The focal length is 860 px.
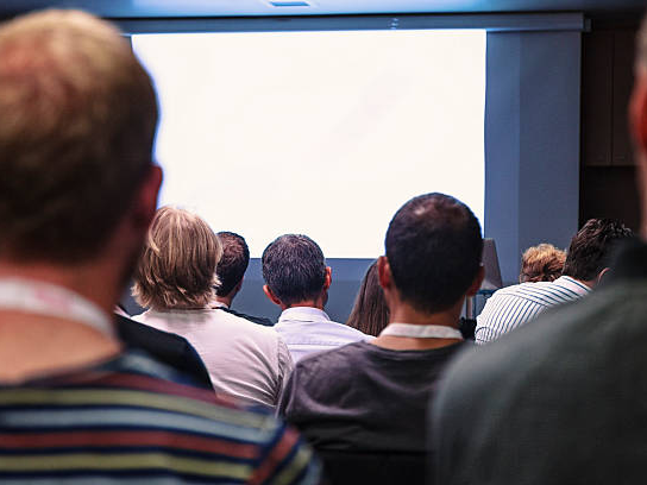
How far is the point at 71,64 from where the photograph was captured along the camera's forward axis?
63cm

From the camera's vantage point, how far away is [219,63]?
23.0ft

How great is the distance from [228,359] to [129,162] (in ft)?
5.87

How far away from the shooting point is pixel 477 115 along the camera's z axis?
21.9 ft

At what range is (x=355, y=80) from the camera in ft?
22.4

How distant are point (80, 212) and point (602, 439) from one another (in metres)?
0.43

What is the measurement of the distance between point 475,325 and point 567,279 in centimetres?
77

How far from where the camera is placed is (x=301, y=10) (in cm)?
663

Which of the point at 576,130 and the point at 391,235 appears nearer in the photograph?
the point at 391,235

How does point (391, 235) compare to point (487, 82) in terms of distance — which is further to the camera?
point (487, 82)

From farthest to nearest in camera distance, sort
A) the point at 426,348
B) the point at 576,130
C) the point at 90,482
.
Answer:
the point at 576,130
the point at 426,348
the point at 90,482

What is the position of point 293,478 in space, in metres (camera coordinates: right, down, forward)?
(-0.02, 0.18, 0.68)

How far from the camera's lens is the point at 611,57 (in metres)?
6.77

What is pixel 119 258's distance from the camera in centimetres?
69

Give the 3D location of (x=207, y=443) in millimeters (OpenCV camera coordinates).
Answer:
(-87, 152, 647)

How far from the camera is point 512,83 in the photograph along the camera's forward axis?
21.8 ft

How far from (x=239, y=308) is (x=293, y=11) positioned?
2.43 metres

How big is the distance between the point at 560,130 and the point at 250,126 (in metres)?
2.43

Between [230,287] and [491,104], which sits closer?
[230,287]

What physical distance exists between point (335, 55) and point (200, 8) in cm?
111

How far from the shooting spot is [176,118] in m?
7.04

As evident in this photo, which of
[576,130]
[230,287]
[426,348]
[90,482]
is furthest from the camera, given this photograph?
[576,130]

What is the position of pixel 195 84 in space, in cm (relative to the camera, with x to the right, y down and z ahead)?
(-104, -129, 703)
